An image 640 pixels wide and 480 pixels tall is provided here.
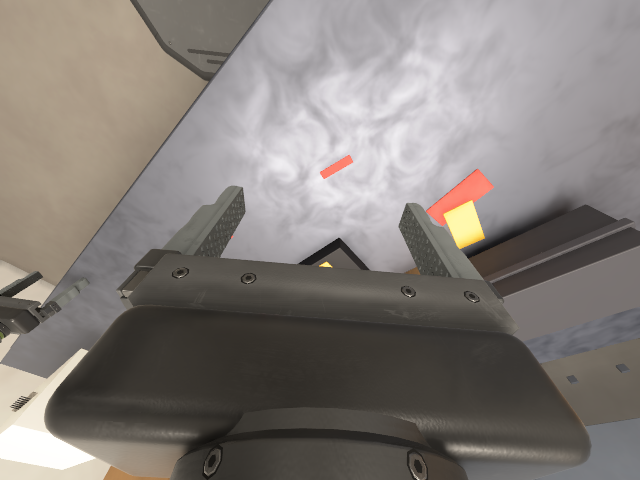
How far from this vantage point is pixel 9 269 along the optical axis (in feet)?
5.531

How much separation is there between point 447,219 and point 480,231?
76 millimetres

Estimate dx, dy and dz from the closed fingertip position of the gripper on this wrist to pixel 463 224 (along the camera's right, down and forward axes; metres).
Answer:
(0.262, -0.006, 0.263)

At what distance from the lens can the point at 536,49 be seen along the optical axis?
0.284m

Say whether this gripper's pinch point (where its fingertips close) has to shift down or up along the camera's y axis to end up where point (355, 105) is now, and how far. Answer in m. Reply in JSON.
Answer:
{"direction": "up", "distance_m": 0.167}

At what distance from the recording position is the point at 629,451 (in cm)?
84.1

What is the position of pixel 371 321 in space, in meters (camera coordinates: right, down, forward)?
(0.015, 0.023, 0.066)

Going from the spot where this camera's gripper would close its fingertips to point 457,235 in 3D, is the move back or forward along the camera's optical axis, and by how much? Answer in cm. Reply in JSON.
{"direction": "forward", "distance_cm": 27.8}

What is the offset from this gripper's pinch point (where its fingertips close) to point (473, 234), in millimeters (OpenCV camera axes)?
(290, 13, 277)

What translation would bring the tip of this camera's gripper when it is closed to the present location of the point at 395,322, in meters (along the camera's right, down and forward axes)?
(0.018, 0.047, -0.097)

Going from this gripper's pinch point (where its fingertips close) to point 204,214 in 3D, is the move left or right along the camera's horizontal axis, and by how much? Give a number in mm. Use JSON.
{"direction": "left", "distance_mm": 64}

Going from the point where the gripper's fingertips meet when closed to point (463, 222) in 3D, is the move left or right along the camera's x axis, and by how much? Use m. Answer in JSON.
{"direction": "right", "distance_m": 0.260}

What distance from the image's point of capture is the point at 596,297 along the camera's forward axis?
1.163 ft

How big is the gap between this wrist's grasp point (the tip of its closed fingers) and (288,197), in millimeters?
261

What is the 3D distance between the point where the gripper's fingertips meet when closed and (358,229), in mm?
292

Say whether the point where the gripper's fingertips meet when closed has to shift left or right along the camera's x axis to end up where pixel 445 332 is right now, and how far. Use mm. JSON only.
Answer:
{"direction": "right", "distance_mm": 31}

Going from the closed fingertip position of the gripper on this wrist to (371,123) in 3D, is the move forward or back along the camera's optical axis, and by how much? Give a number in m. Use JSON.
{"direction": "forward", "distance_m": 0.175}

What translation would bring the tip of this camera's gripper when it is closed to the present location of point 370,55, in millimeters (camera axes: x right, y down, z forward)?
(61, -211, 130)

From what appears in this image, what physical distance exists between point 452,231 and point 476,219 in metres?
0.044

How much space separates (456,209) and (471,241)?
0.089 metres
